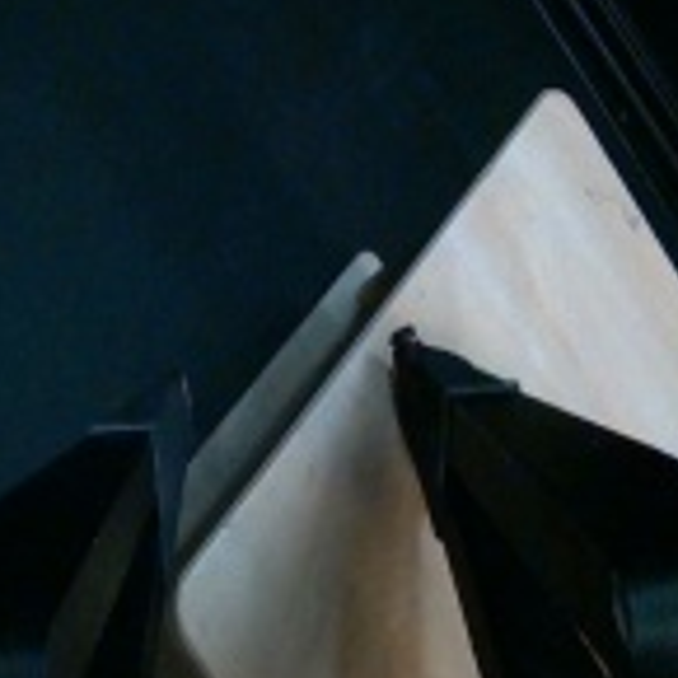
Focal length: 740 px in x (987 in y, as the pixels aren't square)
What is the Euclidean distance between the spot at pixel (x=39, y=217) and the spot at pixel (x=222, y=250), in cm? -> About 6.8 cm, straight-line.
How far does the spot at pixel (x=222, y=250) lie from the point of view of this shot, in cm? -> The depth is 27.9 cm.
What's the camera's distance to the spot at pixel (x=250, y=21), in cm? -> Estimated at 30.0 cm.
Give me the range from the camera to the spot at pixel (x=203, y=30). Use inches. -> Approximately 11.4 in.
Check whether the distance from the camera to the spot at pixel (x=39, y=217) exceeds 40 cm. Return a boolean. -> false
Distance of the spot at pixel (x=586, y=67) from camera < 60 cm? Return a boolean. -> true
